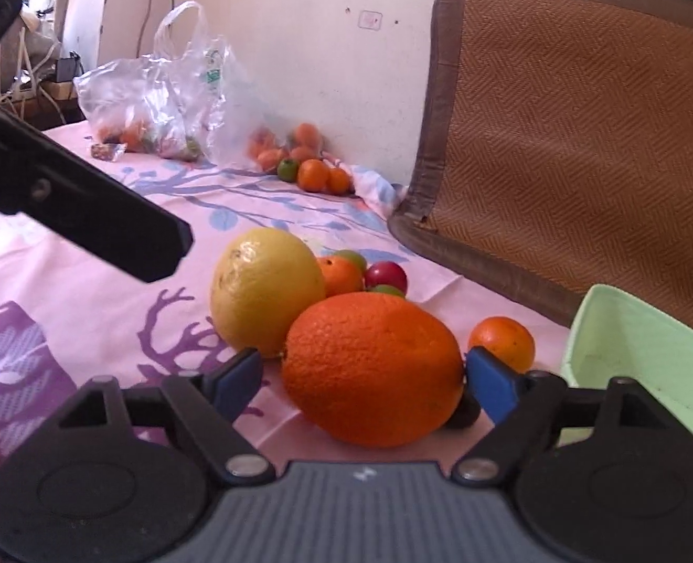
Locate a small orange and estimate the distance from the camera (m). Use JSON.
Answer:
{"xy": [502, 342], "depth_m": 0.203}

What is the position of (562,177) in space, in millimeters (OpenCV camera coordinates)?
(205, -98, 321)

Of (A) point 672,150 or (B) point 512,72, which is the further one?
(B) point 512,72

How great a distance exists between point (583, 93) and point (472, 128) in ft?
0.406

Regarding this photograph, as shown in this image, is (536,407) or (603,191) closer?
(536,407)

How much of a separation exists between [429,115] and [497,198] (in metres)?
0.119

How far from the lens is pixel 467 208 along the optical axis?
1.314ft

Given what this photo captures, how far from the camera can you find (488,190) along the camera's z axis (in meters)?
0.382

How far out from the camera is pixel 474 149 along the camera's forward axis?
373mm

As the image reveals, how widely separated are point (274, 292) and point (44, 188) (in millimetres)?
109

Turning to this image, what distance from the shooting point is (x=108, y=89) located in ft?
1.407

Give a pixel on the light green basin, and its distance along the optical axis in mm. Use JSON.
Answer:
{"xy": [685, 371], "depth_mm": 202}

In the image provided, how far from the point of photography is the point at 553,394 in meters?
0.080

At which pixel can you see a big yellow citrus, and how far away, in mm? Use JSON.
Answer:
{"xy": [266, 287], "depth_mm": 167}

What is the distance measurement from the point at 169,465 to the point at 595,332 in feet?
0.908

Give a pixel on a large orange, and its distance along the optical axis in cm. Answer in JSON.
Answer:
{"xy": [371, 371], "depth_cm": 13.4}

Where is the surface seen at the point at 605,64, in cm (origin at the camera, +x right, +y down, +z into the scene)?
(23.5, -19.6, 25.6)

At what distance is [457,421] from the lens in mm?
172

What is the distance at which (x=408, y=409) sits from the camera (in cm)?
13.6

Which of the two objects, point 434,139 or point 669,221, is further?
point 434,139

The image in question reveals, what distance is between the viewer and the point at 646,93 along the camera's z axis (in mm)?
242
